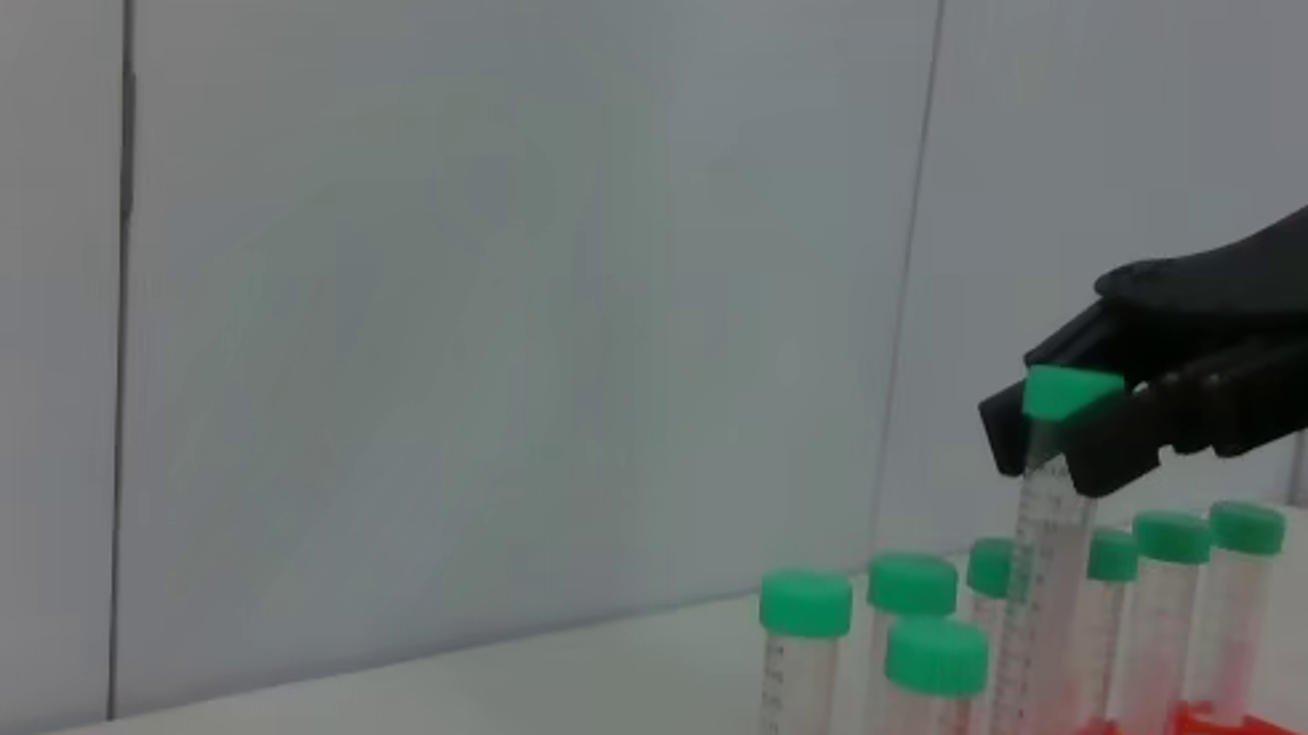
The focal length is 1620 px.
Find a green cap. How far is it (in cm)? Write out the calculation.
Pixel: (936, 656)
Edge pixels: (889, 652), (987, 663)
Apparent size = √((987 − 889)² + (663 − 652)²) = 99 px
Physical size ≈ 2.0 cm
Distance from the camera = focal length × physical size ÷ apparent size = 1620 × 2.0 ÷ 99 = 32.7 cm
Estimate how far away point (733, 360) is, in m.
0.71
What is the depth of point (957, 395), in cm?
79.7
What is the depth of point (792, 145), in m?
0.70
